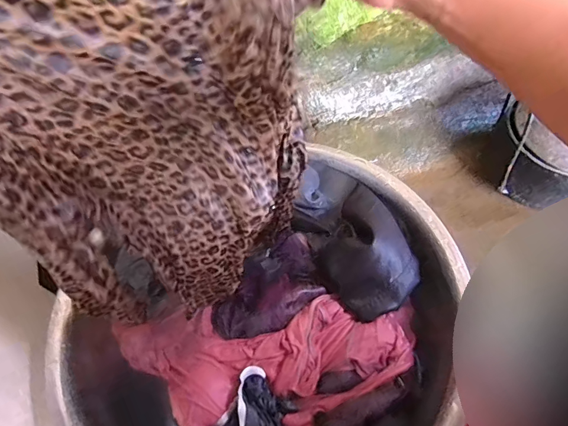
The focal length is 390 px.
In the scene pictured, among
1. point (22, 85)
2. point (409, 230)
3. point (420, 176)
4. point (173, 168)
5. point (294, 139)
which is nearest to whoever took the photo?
point (22, 85)

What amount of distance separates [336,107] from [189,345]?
63.3 centimetres

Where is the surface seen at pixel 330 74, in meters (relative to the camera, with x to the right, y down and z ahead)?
(0.108, -0.322, 0.911)

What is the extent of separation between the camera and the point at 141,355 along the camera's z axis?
662 millimetres

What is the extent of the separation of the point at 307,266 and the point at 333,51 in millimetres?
484

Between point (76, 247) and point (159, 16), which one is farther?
point (76, 247)

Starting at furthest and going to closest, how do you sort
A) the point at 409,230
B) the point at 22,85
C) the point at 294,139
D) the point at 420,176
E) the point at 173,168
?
the point at 420,176, the point at 409,230, the point at 294,139, the point at 173,168, the point at 22,85

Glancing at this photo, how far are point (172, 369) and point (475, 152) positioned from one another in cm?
83.9

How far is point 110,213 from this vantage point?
0.459m

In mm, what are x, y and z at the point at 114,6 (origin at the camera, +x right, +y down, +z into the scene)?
(-132, -161, 307)

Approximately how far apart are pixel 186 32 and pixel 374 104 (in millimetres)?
702

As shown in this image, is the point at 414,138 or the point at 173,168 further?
the point at 414,138

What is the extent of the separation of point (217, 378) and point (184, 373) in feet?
0.172

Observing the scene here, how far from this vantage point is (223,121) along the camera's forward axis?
434mm

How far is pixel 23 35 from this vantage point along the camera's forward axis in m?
0.293

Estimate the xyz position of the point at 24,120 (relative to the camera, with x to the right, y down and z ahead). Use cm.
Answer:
(-22.1, -7.9, 33.5)

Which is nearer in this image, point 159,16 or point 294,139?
point 159,16

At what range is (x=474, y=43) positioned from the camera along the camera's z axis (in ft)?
0.852

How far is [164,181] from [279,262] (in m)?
0.303

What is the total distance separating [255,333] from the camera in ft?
2.136

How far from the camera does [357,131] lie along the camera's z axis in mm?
957

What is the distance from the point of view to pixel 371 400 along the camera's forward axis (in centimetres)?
57.0

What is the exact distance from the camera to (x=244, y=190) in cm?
48.2
